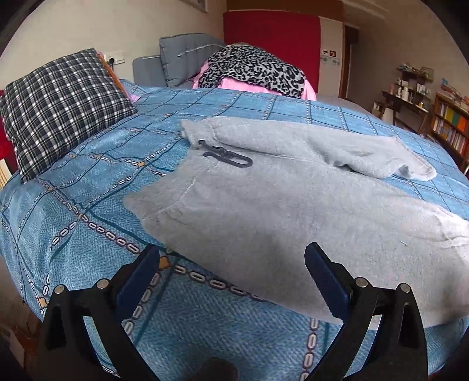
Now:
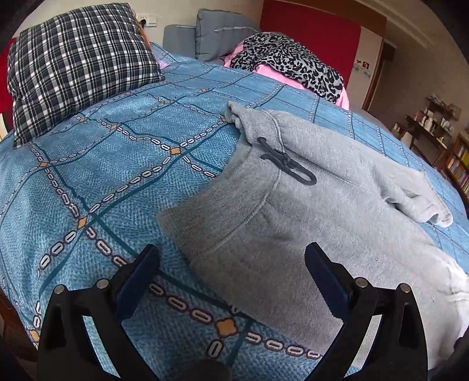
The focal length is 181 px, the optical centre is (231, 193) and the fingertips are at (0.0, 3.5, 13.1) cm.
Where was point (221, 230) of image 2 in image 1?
[162, 202]
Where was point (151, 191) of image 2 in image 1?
[124, 191]
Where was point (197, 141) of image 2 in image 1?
[158, 155]
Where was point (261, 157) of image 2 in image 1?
[203, 155]
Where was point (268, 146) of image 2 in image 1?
[207, 146]
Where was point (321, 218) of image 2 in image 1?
[251, 188]
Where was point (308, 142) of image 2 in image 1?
[236, 133]
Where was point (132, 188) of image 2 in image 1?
[111, 191]
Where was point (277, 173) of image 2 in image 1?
[215, 164]
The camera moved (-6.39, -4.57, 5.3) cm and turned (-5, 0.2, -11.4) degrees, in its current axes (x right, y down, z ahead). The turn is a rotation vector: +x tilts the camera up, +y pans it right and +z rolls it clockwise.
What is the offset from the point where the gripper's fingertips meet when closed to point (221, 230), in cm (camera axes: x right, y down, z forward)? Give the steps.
In image 1: (162, 202)
Lens distortion: too large to triangulate
Depth ≈ 12.5 cm
Right of the camera = (x - centre x) * depth / focal length = (221 - 231) * 12.5 / 181 = -0.7 cm
Down from the camera = (y - centre y) * depth / focal length = (230 - 193) * 12.5 / 181 = 2.6 cm
Offset = (right, down, depth) - fingertips = (-0.7, 2.6, 12.5) - (0.0, 3.5, 13.1) = (-0.7, -0.9, -0.6) cm
Between the fingers? maybe
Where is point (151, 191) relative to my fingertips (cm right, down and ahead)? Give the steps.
In image 1: (124, 191)
Lens distortion: too large to triangulate
Depth ≈ 14.8 cm
Right of the camera ≈ -7.1 cm
Down from the camera ≈ -0.2 cm
Offset = (right, down, depth) - fingertips = (-7.1, -0.2, 14.8) - (0.0, 3.5, 13.1) = (-7.1, -3.7, 1.7) cm
Between the fingers? no
